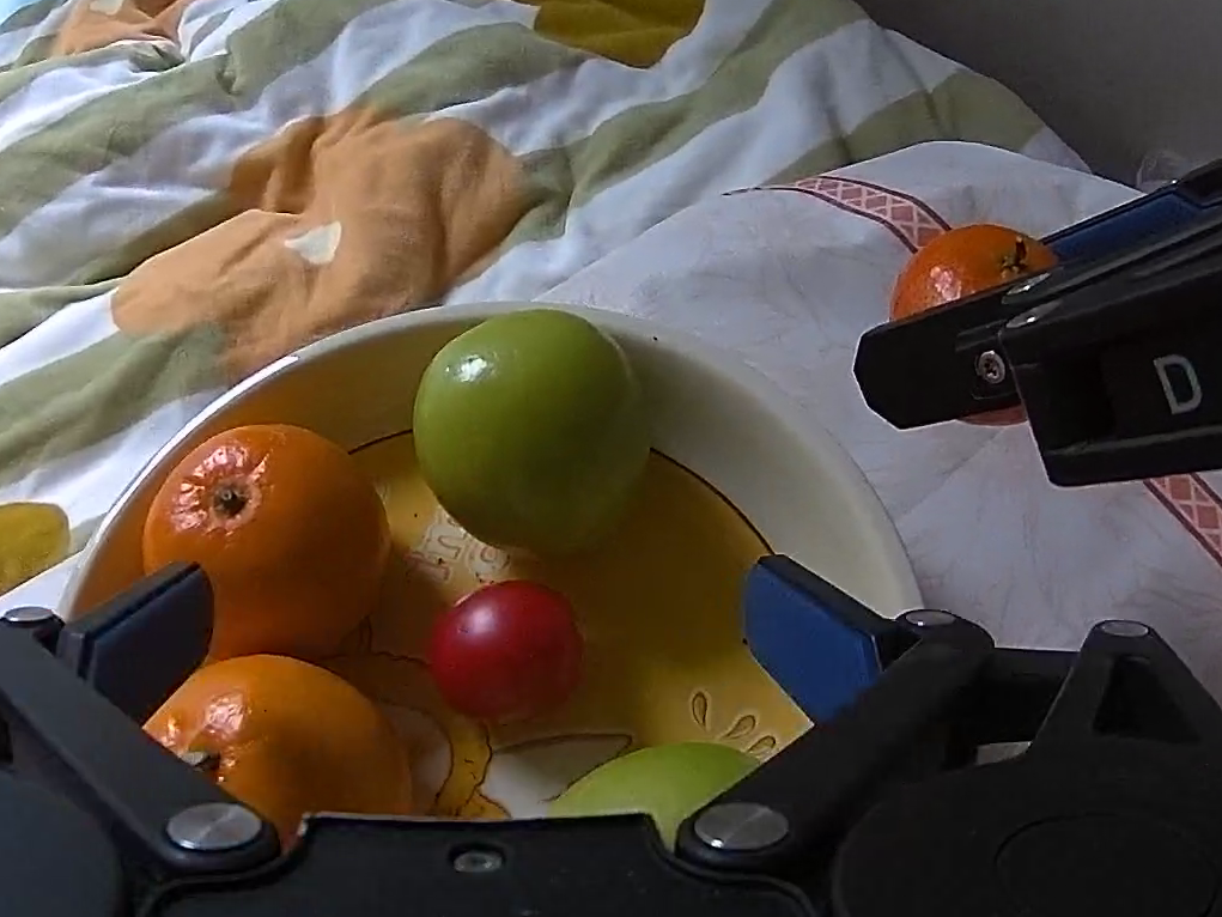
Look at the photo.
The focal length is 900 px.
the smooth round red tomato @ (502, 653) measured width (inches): 1.3
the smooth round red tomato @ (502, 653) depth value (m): 0.180
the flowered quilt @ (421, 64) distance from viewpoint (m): 0.640
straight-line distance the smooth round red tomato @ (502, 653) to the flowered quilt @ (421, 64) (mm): 543
